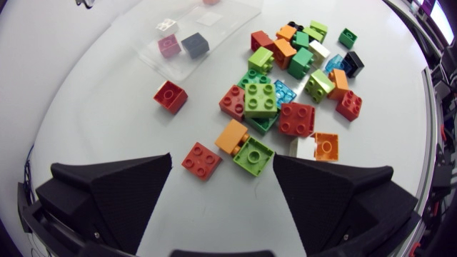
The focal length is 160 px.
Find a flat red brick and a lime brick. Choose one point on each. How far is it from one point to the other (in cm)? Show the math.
Flat red brick: pixel (201, 160), depth ≈ 16.6 cm
Lime brick: pixel (253, 153), depth ≈ 16.3 cm
Difference across the image ≈ 5.5 cm
Depth difference = 16.6 − 16.3 = 0.3 cm
Distance = √(difference across the image² + depth difference²) = √(5.5² + 0.3²) = 5.5 cm
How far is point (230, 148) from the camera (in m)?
0.154
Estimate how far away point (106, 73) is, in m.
0.270
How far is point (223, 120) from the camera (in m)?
0.198
